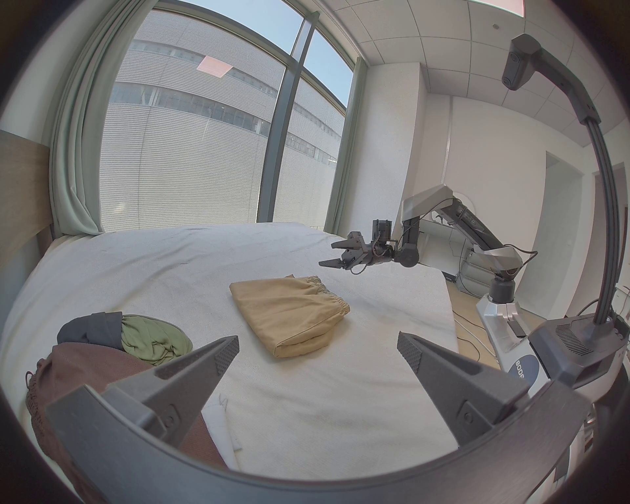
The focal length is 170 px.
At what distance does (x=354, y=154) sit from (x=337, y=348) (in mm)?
2292

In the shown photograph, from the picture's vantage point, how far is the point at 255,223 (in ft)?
4.459

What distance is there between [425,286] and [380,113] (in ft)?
7.263

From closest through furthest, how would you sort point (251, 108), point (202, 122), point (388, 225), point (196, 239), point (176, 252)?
point (388, 225) < point (176, 252) < point (196, 239) < point (202, 122) < point (251, 108)

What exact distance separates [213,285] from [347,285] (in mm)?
450

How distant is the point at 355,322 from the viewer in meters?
0.425

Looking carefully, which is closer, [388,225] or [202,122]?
[388,225]

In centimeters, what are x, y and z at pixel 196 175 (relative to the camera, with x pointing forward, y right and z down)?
(101.3, -85.7, -55.6)

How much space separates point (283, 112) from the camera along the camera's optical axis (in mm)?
1246

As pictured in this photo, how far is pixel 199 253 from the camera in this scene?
60.9 cm

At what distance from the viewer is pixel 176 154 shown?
0.841 m

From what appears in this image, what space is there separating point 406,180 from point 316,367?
2.207 metres

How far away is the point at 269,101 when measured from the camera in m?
1.203

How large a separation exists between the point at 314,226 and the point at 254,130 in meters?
1.325

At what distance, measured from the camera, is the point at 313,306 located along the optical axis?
0.377 meters

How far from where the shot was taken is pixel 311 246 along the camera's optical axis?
1015 mm

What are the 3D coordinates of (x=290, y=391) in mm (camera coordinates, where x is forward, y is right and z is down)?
(223, -39, 222)

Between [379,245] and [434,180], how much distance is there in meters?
2.558

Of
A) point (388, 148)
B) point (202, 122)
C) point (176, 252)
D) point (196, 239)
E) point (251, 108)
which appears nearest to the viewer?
point (176, 252)

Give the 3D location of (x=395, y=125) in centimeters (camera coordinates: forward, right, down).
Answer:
(168.5, 100.7, -157.0)

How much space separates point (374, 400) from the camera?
8.73 inches

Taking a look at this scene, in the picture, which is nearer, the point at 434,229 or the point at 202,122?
the point at 202,122

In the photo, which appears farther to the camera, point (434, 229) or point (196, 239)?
point (434, 229)
